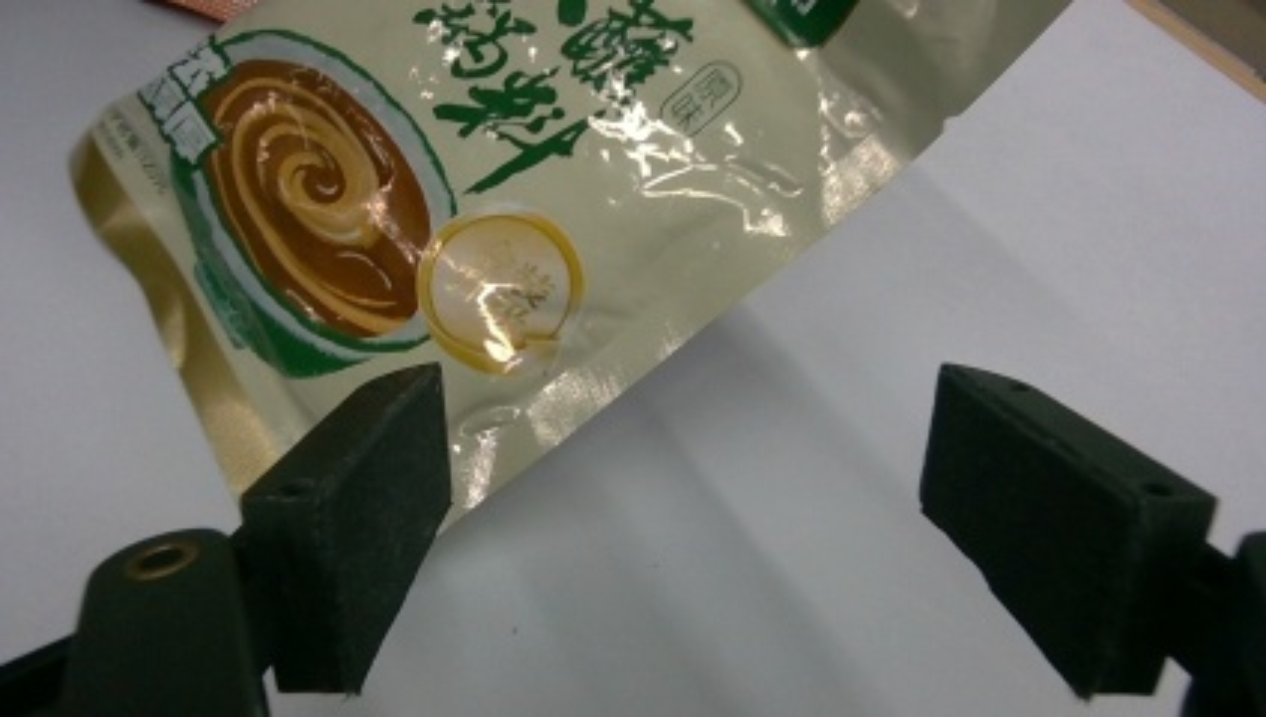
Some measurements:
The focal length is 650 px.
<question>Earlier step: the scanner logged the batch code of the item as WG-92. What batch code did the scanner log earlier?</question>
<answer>The scanner logged batch code WG-92.</answer>
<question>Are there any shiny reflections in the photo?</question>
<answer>Yes, bright glare shows on the glossy surface of the packet.</answer>
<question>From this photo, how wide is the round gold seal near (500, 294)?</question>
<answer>Probably around 3.1 centimetres.</answer>
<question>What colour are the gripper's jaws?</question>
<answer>The gripper's jaws are black.</answer>
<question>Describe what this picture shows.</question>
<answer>A shiny packet with green Chinese writing and a picture of a bowl of swirled brown food lies on a white surface, with two dark gripper jaws in the foreground.</answer>
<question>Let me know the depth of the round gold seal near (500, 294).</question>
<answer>Approximately 12.4 centimetres.</answer>
